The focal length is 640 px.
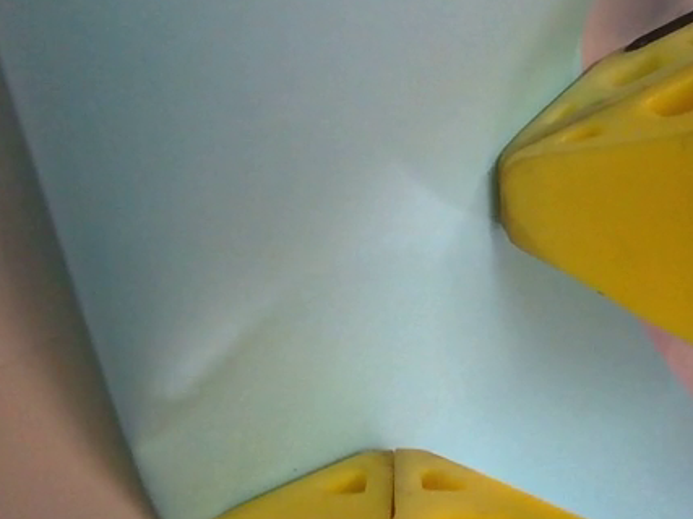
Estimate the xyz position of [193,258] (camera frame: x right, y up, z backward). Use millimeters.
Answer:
(-15, 0, -64)

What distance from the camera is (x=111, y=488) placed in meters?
0.064

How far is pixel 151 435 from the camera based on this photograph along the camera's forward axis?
6.5 cm

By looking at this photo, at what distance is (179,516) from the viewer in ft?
0.231

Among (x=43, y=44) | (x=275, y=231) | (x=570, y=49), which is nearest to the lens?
(x=43, y=44)

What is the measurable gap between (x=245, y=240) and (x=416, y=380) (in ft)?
0.132

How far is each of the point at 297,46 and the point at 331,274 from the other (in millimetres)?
27

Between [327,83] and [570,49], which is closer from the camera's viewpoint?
[327,83]

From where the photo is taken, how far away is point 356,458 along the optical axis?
87 mm

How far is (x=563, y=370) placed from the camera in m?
0.133

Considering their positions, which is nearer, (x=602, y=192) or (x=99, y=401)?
(x=99, y=401)

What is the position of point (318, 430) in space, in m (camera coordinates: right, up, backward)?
(-0.003, -0.022, -0.083)

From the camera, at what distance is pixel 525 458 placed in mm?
129

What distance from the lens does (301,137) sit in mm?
70

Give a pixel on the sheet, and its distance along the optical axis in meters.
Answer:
(301, 151), 0.071 meters

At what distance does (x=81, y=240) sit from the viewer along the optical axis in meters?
0.056

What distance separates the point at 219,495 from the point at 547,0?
8.7cm
